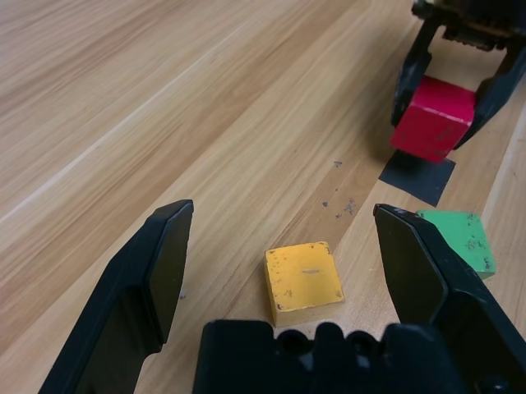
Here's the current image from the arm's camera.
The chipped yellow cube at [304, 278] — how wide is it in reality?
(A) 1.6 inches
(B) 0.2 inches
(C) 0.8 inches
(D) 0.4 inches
(A)
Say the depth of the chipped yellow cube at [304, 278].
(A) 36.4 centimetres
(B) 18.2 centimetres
(B)
